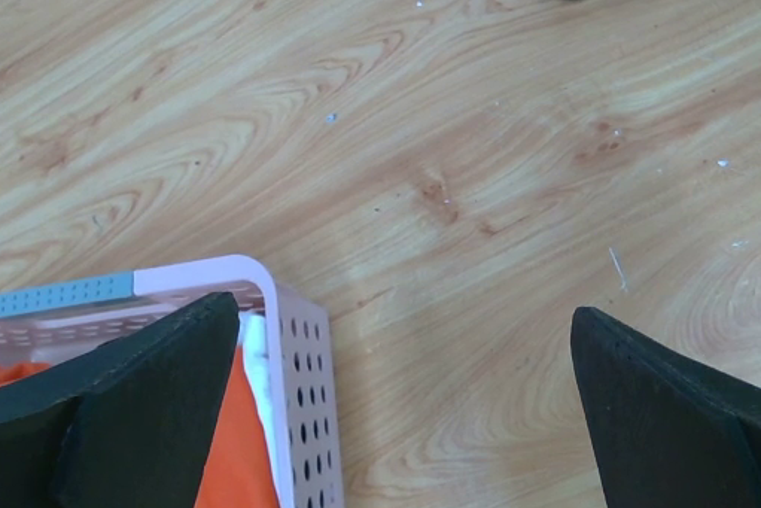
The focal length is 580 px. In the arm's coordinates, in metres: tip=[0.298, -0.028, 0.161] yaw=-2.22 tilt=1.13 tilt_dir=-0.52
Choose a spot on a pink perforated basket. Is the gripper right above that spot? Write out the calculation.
Pink perforated basket: pixel (216, 280)
Going straight down, the gripper lands at: (481, 349)
Gap right in the picture ≈ -0.095 m
Gap up in the picture ≈ 0.021 m
Picture right, in the arm's axes = (cos(yaw), sin(yaw)) = (cos(-2.22), sin(-2.22)) = (-0.605, -0.797)
Picture up, in the arm's axes = (-sin(yaw), cos(yaw)) = (0.797, -0.605)
Move = gap right × picture right + gap up × picture up = -0.095 × (-0.605, -0.797) + 0.021 × (0.797, -0.605) = (0.074, 0.063) m
New position = tip + move = (0.298, -0.028) + (0.074, 0.063) = (0.372, 0.035) m
Length of the move = √(0.074² + 0.063²) = 0.097 m
Lined up (within 0.02 m)? 0.097 ≥ 0.02, so no
